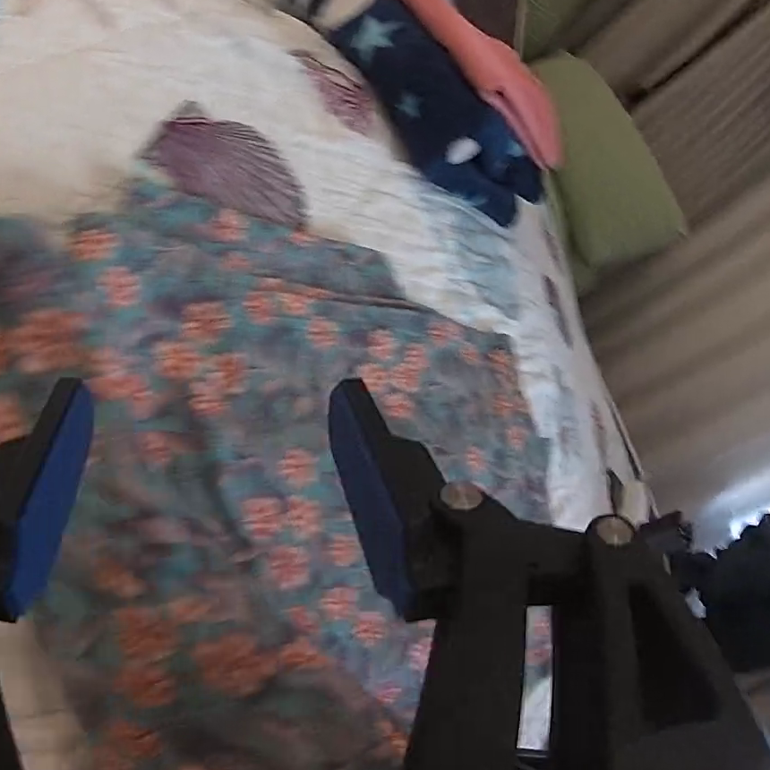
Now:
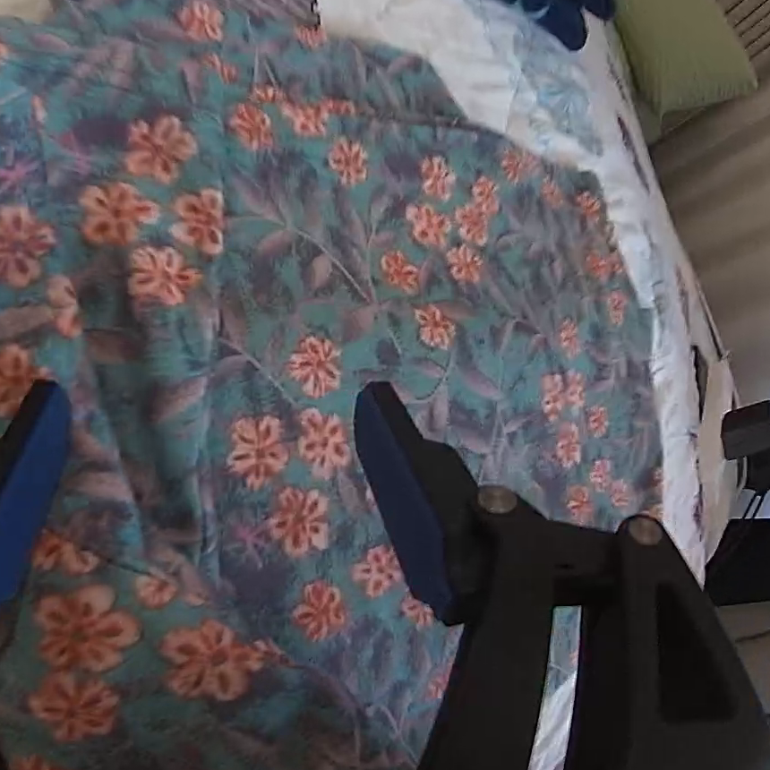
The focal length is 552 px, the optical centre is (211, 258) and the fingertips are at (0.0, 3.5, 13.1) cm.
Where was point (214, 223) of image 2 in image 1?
[240, 373]
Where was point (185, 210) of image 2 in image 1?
[223, 364]
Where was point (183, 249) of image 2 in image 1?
[221, 387]
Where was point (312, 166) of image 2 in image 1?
[297, 337]
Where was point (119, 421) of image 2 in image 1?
[180, 491]
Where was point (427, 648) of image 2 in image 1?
[375, 666]
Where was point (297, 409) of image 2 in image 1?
[285, 495]
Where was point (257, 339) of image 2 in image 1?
[262, 449]
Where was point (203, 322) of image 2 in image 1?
[232, 434]
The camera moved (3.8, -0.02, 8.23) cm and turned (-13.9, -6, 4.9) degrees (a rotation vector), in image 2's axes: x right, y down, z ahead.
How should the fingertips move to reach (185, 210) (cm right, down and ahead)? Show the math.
Match in image 1: (223, 364)
Lens distortion: small
With the camera's turn undone = (223, 364) rotated by (13.9, 6, -4.9) degrees = (284, 225)
Parallax in x = 284 - 185 = 99 px
Pixels from centre = 284 - 211 = 73 px
Depth = (focal length * move right - pixels from centre * move ahead) / parallax = (552 * 3.8 - 73 * 8.23) / 99 = (2097.6 - 600.79) / 99 = 1496.81 / 99 = 15.1 cm
Right of the camera = (x - centre x) * depth / focal length = (185 - 211) * 15.1 / 552 = -0.7 cm
Down from the camera = (y - centre y) * depth / focal length = (210 - 258) * 15.1 / 552 = -1.3 cm
From the fingertips = (right, down, depth) - fingertips = (-0.7, -1.3, 15.1) - (0.0, 3.5, 13.1) = (-0.7, -4.8, 2.0) cm
Is that point where the fingertips would close? no
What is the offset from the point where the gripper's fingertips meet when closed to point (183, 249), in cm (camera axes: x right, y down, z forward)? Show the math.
Match in image 1: (221, 387)
Lens distortion: small
With the camera's turn undone = (221, 387) rotated by (13.9, 6, -4.9) degrees = (283, 248)
Parallax in x = 283 - 183 = 100 px
Pixels from centre = 283 - 211 = 72 px
Depth = (focal length * move right - pixels from centre * move ahead) / parallax = (552 * 3.8 - 72 * 8.23) / 100 = (2097.6 - 592.56) / 100 = 1505.04 / 100 = 15.1 cm
Right of the camera = (x - centre x) * depth / focal length = (183 - 211) * 15.1 / 552 = -0.8 cm
Down from the camera = (y - centre y) * depth / focal length = (249 - 258) * 15.1 / 552 = -0.2 cm
From the fingertips = (right, down, depth) - fingertips = (-0.8, -0.2, 15.1) - (0.0, 3.5, 13.1) = (-0.8, -3.7, 2.0) cm
Is that point where the fingertips would close? no
